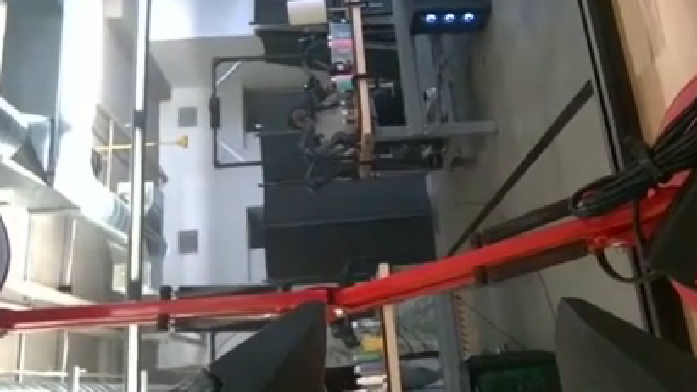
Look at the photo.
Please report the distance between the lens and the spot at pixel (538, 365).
8.4 ft
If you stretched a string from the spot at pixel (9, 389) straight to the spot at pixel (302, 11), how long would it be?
8.7 ft
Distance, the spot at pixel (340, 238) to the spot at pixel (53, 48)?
6.6 ft
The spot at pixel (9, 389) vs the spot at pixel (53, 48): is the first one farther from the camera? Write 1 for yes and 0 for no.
0
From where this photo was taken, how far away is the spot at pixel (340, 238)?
12.0 ft
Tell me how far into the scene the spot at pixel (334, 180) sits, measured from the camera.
12.2 ft
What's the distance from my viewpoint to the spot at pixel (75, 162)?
11.1 ft
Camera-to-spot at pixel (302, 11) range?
11.7 ft
